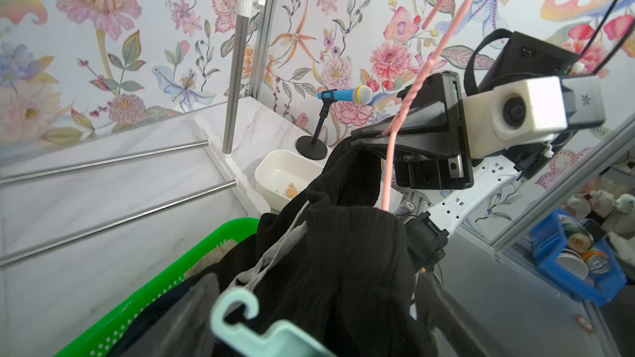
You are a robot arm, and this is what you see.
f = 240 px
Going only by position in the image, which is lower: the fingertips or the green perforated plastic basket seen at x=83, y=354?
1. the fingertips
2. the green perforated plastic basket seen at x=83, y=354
2. the green perforated plastic basket seen at x=83, y=354
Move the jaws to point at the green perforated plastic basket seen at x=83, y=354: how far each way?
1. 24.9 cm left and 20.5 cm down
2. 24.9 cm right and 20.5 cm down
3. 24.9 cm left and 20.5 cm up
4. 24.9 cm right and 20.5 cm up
1. 24.9 cm left and 20.5 cm down
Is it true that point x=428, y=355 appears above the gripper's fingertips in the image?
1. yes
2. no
2. no
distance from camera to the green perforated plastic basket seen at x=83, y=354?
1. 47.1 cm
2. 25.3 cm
2. 25.3 cm
